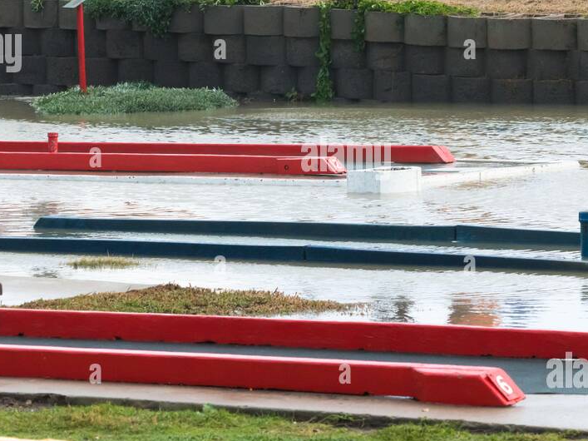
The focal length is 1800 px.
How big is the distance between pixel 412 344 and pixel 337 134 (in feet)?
37.3

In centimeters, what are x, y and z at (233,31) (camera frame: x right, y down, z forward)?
(-85, -265, 2513)

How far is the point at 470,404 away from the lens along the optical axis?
6653 mm

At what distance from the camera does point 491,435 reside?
20.4 ft

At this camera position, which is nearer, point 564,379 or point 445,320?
point 564,379

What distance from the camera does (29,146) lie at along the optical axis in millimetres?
17213

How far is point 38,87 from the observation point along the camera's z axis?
2705cm

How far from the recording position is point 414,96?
77.5ft

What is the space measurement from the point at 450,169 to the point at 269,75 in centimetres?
1003

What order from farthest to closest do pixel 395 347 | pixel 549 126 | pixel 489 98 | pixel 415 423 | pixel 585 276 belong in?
1. pixel 489 98
2. pixel 549 126
3. pixel 585 276
4. pixel 395 347
5. pixel 415 423

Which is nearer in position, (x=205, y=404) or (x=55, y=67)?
(x=205, y=404)

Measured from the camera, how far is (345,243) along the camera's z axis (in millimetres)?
11100

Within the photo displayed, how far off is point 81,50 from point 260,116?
11.8 feet

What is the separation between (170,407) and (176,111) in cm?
1620

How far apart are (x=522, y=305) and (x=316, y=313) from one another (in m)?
1.04

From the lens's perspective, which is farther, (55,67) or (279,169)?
(55,67)

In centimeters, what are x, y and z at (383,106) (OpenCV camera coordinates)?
(118, -150, 2352)

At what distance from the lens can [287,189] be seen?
558 inches

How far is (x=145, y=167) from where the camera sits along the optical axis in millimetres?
15610

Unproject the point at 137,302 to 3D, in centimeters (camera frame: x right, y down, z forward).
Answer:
(-76, 40, 881)

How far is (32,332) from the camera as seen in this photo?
831cm

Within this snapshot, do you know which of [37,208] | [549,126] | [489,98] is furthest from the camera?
[489,98]

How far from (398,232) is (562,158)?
5049 millimetres
